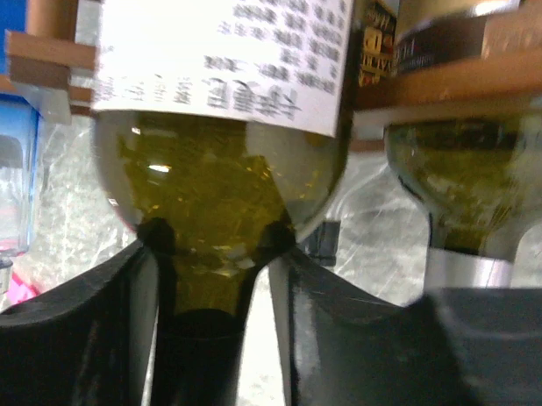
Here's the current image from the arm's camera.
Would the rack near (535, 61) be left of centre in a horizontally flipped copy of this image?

yes

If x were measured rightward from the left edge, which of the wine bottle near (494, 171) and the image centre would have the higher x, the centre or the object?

the object

